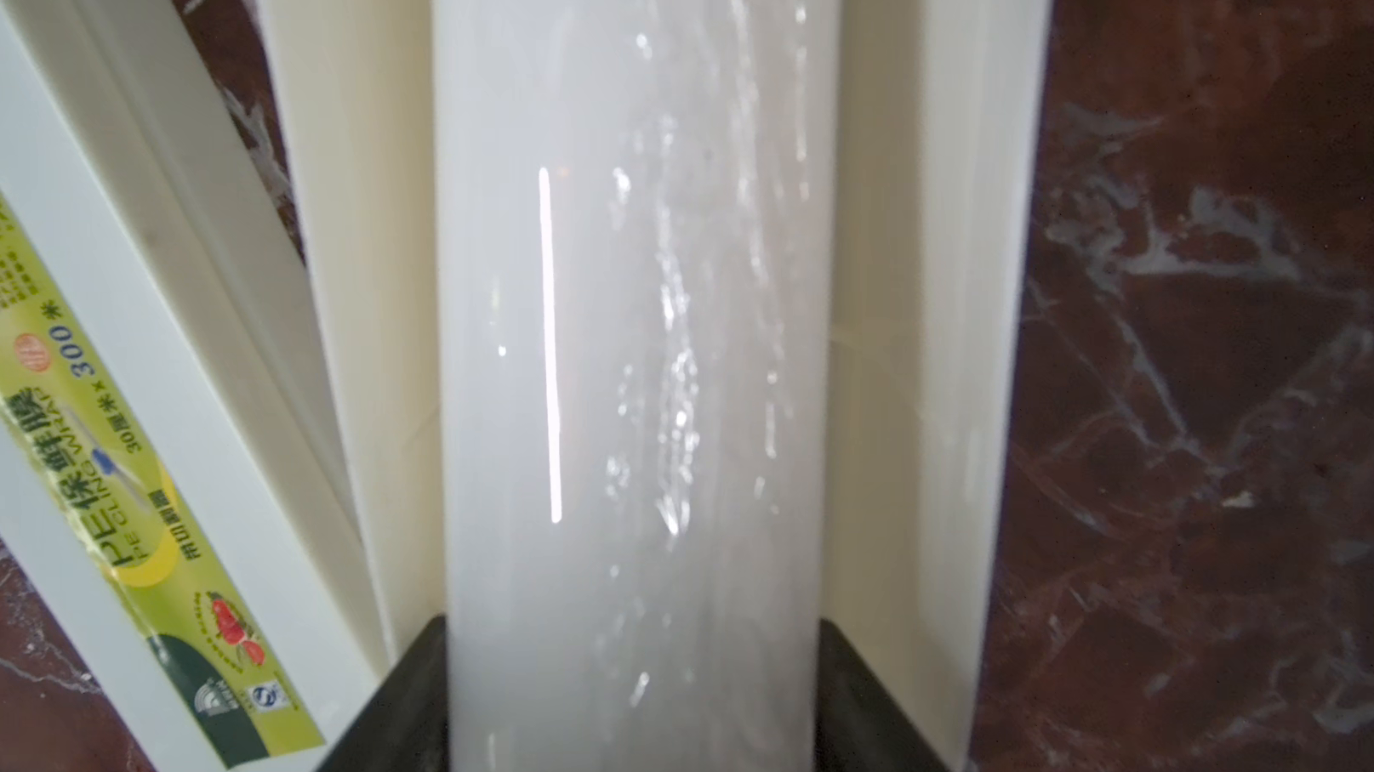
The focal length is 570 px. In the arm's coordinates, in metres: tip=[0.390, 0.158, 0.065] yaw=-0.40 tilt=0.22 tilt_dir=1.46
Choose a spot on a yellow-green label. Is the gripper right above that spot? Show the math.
Yellow-green label: pixel (5, 296)
Going straight down, the gripper lands at: (643, 466)
Error right in the image ≈ -0.128 m
Error up in the image ≈ 0.047 m
Image right, in the arm's axes = (cos(yaw), sin(yaw)) = (cos(-0.40), sin(-0.40)) = (0.921, -0.389)
Image up, in the arm's axes = (-sin(yaw), cos(yaw)) = (0.389, 0.921)
Move = error right × image right + error up × image up = -0.128 × (0.921, -0.389) + 0.047 × (0.389, 0.921) = (-0.100, 0.093) m
Target = tip + move = (0.390, 0.158) + (-0.100, 0.093) = (0.290, 0.251) m
Distance to move = √((-0.100)² + 0.093²) = 0.137 m
Lined up (within 0.02 m)? 0.137 ≥ 0.02, so no
